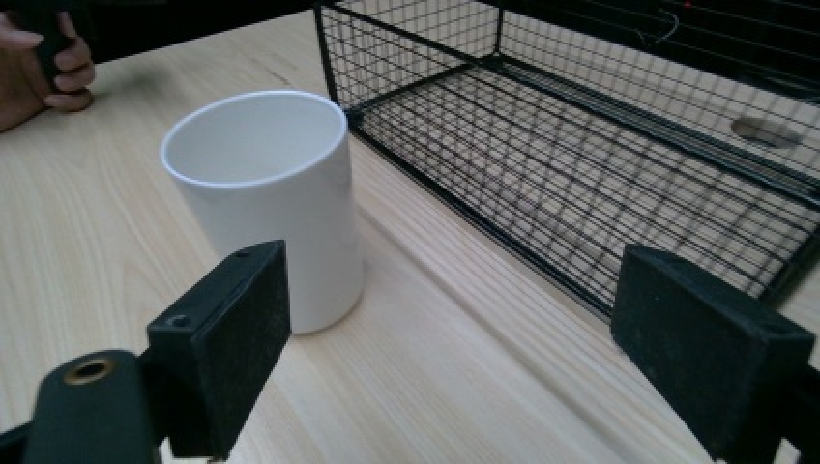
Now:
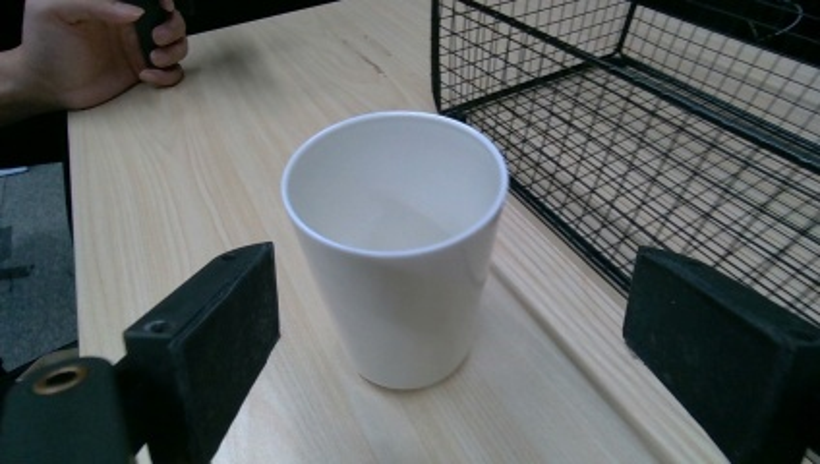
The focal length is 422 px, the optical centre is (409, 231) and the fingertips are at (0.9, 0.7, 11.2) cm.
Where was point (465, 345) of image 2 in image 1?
[355, 289]
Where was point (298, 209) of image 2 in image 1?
[180, 173]
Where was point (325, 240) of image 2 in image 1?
[216, 192]
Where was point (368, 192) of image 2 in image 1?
[252, 165]
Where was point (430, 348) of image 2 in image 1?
[323, 295]
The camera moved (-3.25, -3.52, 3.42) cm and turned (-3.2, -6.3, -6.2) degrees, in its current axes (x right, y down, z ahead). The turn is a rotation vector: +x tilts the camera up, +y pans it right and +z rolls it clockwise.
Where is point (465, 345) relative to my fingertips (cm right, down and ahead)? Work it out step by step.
Match in image 1: (355, 289)
Lens distortion: small
Without the rotation = (355, 289) rotated by (3.2, 6.3, 6.2) degrees = (397, 261)
Parallax in y = 261 − 345 = -84 px
Pixels from centre = 261 − 231 = 30 px
Depth = (focal length × move down − pixels from centre × move ahead) / parallax = (422 × (-3.52) − 30 × 3.42) / (-84) = (-1485.44 − 102.6) / (-84) = -1588.04 / (-84) = 18.9 cm
Right of the camera = (x − centre x) × depth / focal length = (465 − 409) × 18.9 / 422 = 2.5 cm
Down from the camera = (y − centre y) × depth / focal length = (345 − 231) × 18.9 / 422 = 5.1 cm
From the fingertips = (right, down, depth) − fingertips = (2.5, 5.1, 18.9) − (0.9, 0.7, 11.2) = (1.6, 4.4, 7.7) cm
If I closed now, would that point be between the fingertips? no
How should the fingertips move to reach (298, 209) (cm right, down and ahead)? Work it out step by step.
Match in image 1: (180, 173)
Lens distortion: small
Without the rotation = (180, 173) rotated by (3.2, 6.3, 6.2) degrees = (243, 131)
Parallax in y = 131 − 209 = -78 px
Pixels from centre = 131 − 231 = -100 px
Depth = (focal length × move down − pixels from centre × move ahead) / parallax = (422 × (-3.52) − (-100) × 3.42) / (-78) = (-1485.44 − (-342)) / (-78) = -1143.44 / (-78) = 14.7 cm
Right of the camera = (x − centre x) × depth / focal length = (298 − 409) × 14.7 / 422 = -3.9 cm
Down from the camera = (y − centre y) × depth / focal length = (209 − 231) × 14.7 / 422 = -0.8 cm
From the fingertips = (right, down, depth) − fingertips = (-3.9, -0.8, 14.7) − (0.9, 0.7, 11.2) = (-4.8, -1.5, 3.5) cm
If I closed now, would that point be between the fingertips? no
